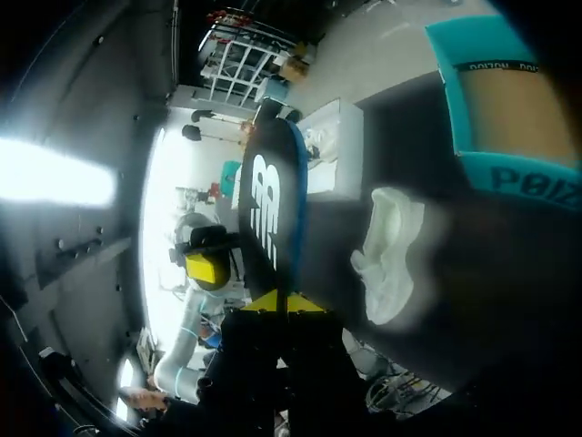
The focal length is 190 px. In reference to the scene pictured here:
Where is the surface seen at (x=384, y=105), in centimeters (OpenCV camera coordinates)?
(27.9, -32.1, 41.8)

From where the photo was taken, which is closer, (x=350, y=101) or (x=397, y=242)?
(x=397, y=242)

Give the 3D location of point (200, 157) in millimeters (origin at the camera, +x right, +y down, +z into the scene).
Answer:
(-2006, -1477, 4079)

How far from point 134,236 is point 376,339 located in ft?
16.320

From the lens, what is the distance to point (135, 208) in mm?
3516

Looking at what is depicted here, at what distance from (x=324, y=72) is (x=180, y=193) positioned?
239.1 cm

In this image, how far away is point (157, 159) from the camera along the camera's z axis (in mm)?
3657

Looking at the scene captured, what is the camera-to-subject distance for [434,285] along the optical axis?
0.905 feet

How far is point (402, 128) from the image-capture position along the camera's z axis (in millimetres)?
370

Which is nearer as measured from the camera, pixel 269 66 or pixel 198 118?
pixel 269 66

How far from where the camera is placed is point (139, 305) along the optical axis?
358.2 centimetres

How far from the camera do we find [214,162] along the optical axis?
4215mm

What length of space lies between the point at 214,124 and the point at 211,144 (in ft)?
1.841

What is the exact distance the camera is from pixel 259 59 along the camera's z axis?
292.6 centimetres

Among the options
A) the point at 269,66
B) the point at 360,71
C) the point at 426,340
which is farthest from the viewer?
the point at 269,66

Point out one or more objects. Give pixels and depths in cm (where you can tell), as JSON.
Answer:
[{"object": "sneaker", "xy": [390, 251], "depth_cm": 29.3}, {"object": "insole", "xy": [268, 209]}]

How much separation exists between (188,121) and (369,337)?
5197mm

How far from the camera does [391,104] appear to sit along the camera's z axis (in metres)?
0.394
